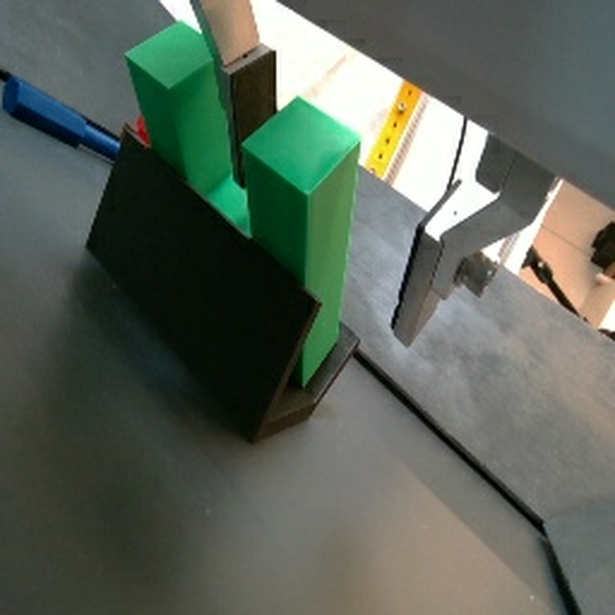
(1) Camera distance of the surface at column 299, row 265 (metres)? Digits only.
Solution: 0.140
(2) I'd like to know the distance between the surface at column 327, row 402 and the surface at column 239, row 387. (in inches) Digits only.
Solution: 3.6
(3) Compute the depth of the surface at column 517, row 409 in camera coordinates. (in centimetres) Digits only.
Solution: 34.6
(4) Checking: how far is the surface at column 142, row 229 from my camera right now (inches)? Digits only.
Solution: 6.8
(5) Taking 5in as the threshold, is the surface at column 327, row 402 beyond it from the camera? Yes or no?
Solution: Yes.
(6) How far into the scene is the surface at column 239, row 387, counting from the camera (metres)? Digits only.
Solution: 0.149
